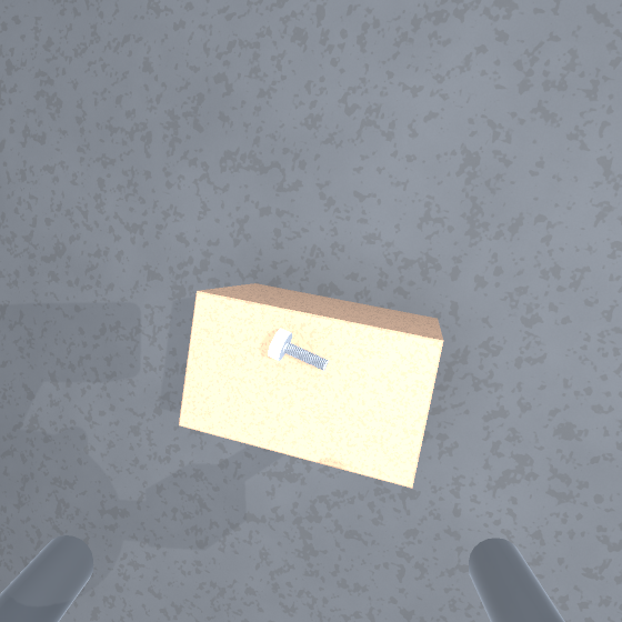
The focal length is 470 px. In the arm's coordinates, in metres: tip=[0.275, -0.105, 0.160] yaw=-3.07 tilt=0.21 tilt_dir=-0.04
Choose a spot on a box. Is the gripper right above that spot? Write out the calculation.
Box: pixel (306, 400)
Going straight down, the gripper lands at: (345, 422)
Error right in the picture ~ -0.016 m
Error up in the picture ~ 0.008 m
Picture right, in the arm's axes = (cos(yaw), sin(yaw)) = (cos(-3.07), sin(-3.07)) = (-0.997, -0.072)
Picture up, in the arm's axes = (-sin(yaw), cos(yaw)) = (0.072, -0.997)
Move = error right * picture right + error up * picture up = -0.016 * (-0.997, -0.072) + 0.008 * (0.072, -0.997) = (0.017, -0.007) m
Goal = tip + move = (0.275, -0.105) + (0.017, -0.007) = (0.292, -0.112) m
Length of the move = sqrt(0.017**2 + (-0.007)**2) = 0.018 m
Lined up (within 0.02 m)? 0.018 < 0.02, so yes
